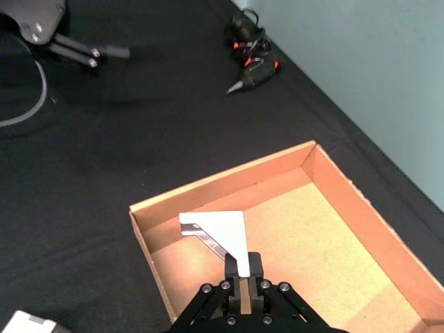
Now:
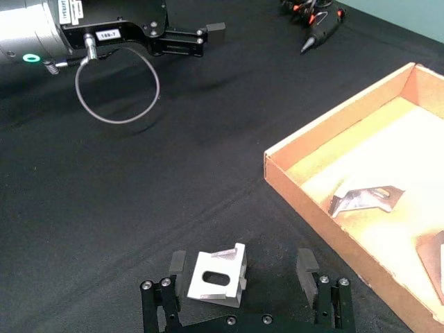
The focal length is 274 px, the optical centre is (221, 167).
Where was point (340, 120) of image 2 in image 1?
[230, 183]
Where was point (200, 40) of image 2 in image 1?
[94, 63]
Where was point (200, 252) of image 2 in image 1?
[17, 312]
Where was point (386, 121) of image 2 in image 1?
[278, 191]
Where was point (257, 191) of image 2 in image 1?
[120, 241]
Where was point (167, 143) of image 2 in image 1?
[42, 159]
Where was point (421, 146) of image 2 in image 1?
[300, 225]
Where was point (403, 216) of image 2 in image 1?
hidden
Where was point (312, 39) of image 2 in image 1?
[241, 83]
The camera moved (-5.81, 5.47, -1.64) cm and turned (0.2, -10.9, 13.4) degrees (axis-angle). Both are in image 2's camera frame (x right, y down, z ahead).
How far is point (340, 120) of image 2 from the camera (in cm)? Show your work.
In image 1: (230, 183)
Lens distortion: small
With the camera's turn undone = (230, 183) rotated by (-0.2, 10.9, -13.4) degrees = (286, 176)
Disparity in y = 176 − 120 = 56 px
Pixels from centre = 176 − 167 = 9 px
Depth = (focal length × move down − pixels from centre × move ahead) / disparity = (274 × 5.47 − 9 × (-1.64)) / 56 = (1498.78 − (-14.76)) / 56 = 1513.54 / 56 = 27.0 cm
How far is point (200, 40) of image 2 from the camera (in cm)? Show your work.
In image 1: (94, 63)
Lens distortion: small
With the camera's turn undone = (94, 63) rotated by (-0.2, 10.9, -13.4) degrees = (134, 96)
Disparity in x = 134 − 200 = -66 px
Pixels from centre = 134 − 221 = -87 px
Depth = (focal length × move right − pixels from centre × move ahead) / disparity = (274 × (-5.81) − (-87) × (-1.64)) / (-66) = (-1591.94 − 142.68) / (-66) = -1734.62 / (-66) = 26.3 cm
